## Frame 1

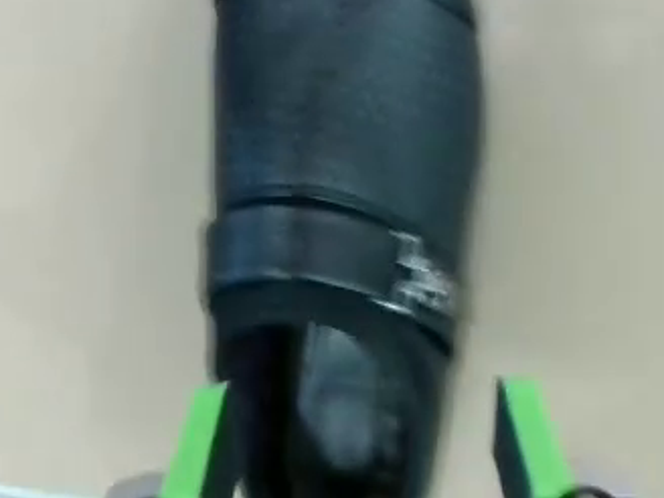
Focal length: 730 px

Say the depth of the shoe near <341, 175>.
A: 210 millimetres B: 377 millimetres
A: 210 millimetres
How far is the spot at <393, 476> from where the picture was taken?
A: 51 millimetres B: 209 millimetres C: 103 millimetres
B: 209 millimetres
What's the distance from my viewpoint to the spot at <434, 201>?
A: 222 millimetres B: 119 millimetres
A: 222 millimetres
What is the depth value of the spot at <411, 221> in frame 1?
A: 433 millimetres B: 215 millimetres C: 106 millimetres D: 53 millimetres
B: 215 millimetres
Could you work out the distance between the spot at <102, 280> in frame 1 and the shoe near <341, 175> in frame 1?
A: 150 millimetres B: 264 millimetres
A: 150 millimetres
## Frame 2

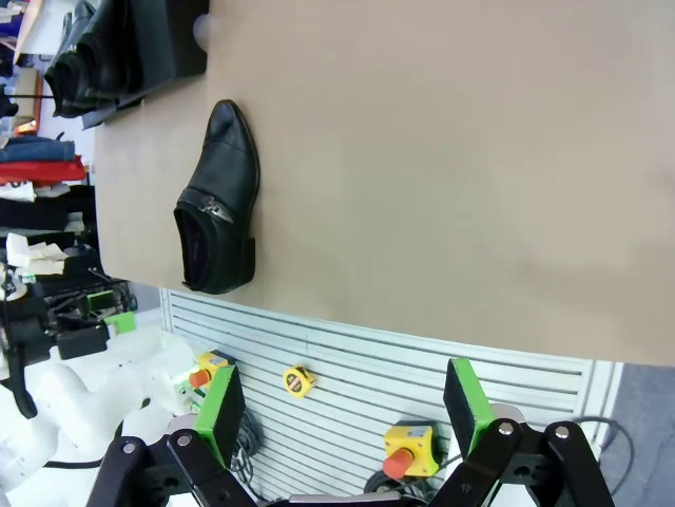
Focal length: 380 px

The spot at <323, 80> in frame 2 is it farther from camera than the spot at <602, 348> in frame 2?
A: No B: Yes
B: Yes
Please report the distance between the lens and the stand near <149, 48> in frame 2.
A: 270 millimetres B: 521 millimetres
B: 521 millimetres
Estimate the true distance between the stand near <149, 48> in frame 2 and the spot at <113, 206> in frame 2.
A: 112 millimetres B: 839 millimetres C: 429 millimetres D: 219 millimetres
C: 429 millimetres
